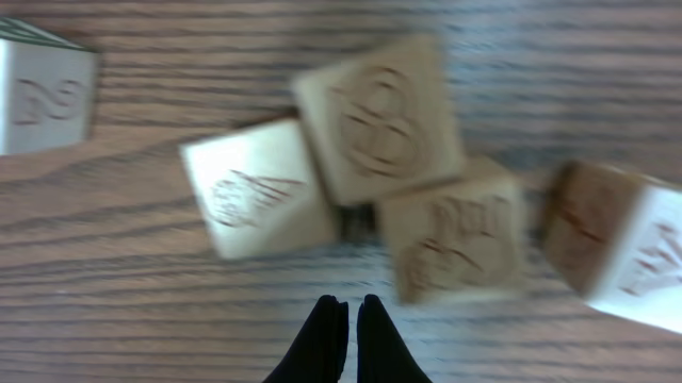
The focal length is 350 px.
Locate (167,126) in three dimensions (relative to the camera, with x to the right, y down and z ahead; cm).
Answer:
(-5.8, -2.2, 11.4)

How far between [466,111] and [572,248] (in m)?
0.046

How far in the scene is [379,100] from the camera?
2.85 inches

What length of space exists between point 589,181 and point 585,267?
0.022 metres

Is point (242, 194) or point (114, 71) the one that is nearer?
point (242, 194)

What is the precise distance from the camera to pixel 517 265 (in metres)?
0.078

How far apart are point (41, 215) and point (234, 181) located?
101 millimetres

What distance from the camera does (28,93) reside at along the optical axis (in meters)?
0.089

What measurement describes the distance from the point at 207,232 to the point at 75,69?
0.063 meters

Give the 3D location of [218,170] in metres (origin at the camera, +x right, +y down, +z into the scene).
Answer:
(-0.030, -0.005, 0.084)

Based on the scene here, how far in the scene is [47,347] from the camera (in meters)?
0.149

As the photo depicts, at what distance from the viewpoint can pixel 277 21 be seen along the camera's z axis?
10.0cm

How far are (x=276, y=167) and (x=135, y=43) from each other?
6.9 centimetres

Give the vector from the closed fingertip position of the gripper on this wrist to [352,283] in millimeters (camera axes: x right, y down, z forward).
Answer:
(4, -2, 25)

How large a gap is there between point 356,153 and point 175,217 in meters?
0.080

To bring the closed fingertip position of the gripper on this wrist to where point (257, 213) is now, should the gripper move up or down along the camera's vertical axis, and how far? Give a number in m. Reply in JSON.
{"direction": "up", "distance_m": 0.028}

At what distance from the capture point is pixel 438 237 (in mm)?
79

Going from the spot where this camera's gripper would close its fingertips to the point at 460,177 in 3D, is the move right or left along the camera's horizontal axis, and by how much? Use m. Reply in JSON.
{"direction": "right", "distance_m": 0.027}

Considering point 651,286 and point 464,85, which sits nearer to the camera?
point 651,286

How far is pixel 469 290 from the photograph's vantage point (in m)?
0.081

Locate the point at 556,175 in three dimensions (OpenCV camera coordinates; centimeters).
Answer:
(6.3, -0.5, 10.1)

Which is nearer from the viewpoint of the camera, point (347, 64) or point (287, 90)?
point (347, 64)

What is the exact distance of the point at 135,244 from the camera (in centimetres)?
12.8

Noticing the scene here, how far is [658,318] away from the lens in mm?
78

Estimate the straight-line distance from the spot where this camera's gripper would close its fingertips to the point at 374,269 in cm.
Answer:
2.6
